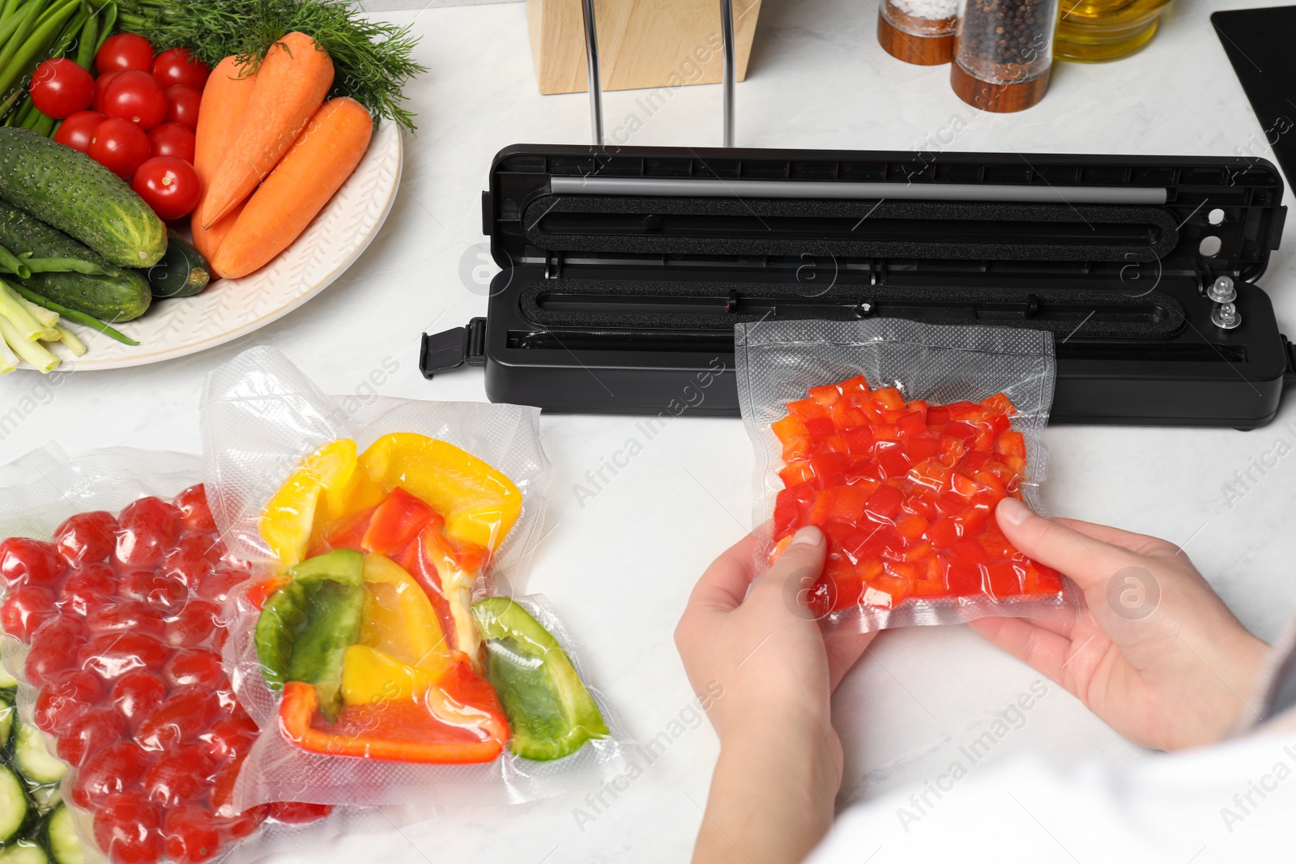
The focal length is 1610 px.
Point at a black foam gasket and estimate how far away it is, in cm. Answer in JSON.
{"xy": [855, 294], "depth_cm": 73.5}
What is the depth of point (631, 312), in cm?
73.0
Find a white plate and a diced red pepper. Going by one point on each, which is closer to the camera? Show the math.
White plate: pixel (265, 284), depth ≈ 76.7 cm
Diced red pepper: pixel (904, 495), depth ≈ 66.9 cm
Depths: 66.9 < 76.7
Closer to the camera: diced red pepper
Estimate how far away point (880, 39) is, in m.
0.922
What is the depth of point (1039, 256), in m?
0.733
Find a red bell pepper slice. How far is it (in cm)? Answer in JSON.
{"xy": [401, 725], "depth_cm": 61.8}
